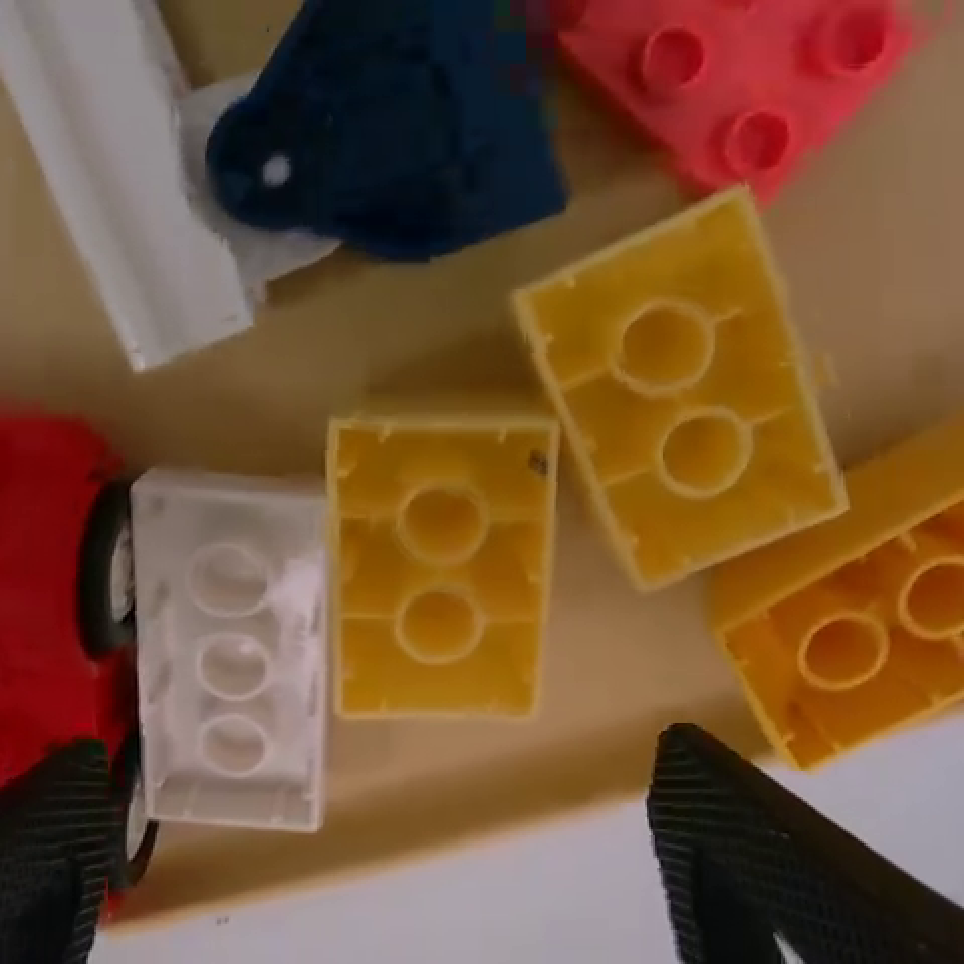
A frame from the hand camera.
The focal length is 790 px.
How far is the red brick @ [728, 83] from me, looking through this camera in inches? 4.1 inches from the camera.
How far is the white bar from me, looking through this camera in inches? 3.3 inches from the camera.
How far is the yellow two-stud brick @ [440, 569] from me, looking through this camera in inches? 4.6 inches from the camera.
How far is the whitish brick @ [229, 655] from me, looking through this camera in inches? 5.2 inches from the camera.
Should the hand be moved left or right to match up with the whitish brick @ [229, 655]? Easy: left.
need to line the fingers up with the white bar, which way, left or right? That's left.
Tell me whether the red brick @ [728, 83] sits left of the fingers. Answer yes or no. no
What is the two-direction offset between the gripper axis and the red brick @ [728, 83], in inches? Go 1.8 inches right and 3.0 inches up.
